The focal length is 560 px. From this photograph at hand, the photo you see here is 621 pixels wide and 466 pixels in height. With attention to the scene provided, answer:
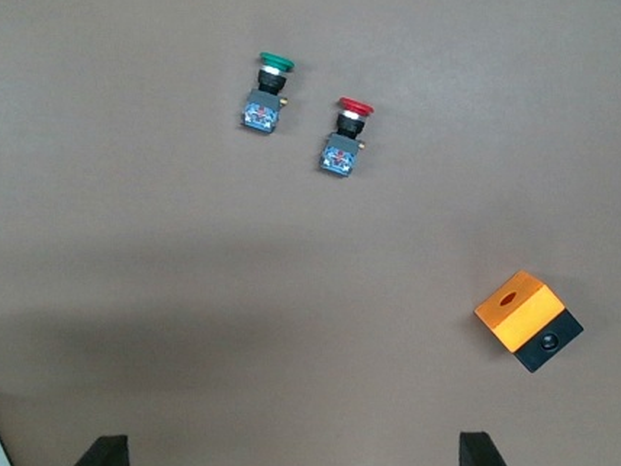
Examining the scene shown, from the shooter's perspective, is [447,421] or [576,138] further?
[447,421]

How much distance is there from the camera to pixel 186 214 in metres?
0.633

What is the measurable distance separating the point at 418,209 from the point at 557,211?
157mm

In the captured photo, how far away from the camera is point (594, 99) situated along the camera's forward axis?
600 mm

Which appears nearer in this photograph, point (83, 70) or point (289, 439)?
point (83, 70)

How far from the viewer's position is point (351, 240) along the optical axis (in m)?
0.632

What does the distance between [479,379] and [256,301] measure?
0.913 feet

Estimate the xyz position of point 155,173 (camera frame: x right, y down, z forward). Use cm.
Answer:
(-17.0, -6.6, 62.8)

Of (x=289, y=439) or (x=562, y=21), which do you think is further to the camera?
(x=289, y=439)

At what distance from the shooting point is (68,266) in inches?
25.42

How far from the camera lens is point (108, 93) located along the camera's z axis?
0.616 metres

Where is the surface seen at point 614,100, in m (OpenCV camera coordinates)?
(0.332, -0.144, 0.600)

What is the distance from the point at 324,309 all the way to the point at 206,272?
0.461ft

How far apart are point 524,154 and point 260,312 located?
345 millimetres

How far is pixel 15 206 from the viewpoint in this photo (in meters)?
0.637

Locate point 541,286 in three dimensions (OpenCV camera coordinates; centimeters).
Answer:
(23.6, 5.5, 56.2)

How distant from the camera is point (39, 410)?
0.672 metres

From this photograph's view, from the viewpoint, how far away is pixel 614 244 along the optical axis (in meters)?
0.623

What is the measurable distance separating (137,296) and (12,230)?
15.7 cm

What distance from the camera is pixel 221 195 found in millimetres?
629

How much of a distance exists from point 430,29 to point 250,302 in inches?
14.14
